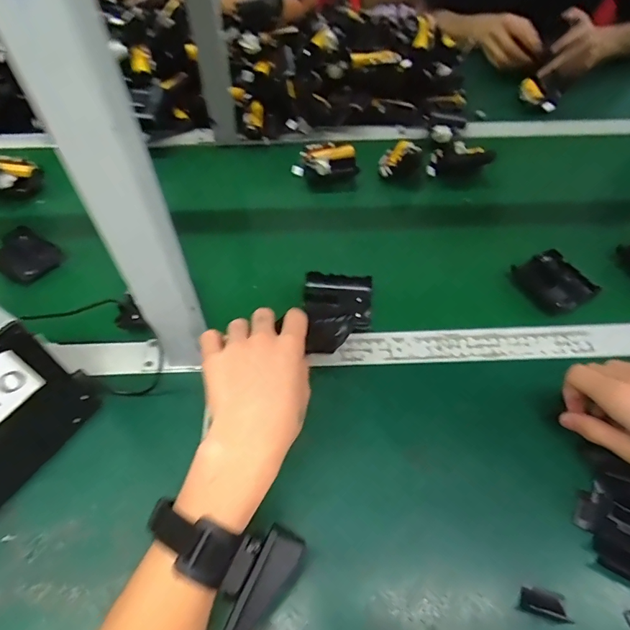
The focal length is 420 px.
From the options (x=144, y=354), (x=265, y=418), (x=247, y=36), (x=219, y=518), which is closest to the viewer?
(x=219, y=518)

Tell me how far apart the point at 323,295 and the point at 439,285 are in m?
0.26

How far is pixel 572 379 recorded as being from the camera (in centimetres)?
36.4

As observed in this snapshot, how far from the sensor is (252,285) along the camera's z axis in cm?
52.3

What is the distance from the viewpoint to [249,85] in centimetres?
67.3

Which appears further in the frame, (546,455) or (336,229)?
(336,229)

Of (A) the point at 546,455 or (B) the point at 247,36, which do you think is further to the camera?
(B) the point at 247,36

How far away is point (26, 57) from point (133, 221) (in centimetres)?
10.7

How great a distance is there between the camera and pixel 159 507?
0.927 feet

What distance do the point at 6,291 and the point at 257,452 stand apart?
15.65 inches

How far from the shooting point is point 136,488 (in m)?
0.37

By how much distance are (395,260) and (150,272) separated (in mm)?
455

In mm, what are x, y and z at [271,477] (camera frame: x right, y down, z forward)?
(-31, 116, 302)

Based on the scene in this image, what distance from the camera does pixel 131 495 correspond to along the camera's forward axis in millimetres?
368

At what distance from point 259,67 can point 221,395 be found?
60.3 cm

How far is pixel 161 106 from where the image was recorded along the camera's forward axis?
67.7cm

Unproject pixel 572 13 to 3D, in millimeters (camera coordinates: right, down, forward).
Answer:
(499, -584, 815)

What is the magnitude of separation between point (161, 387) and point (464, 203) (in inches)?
20.51

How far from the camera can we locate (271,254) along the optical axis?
0.53 meters

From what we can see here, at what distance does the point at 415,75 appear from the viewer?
70.7 cm

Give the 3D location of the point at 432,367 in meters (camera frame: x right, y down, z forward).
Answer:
(0.124, 0.056, 0.445)

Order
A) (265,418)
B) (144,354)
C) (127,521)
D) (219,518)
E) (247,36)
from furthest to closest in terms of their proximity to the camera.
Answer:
1. (247,36)
2. (144,354)
3. (127,521)
4. (265,418)
5. (219,518)
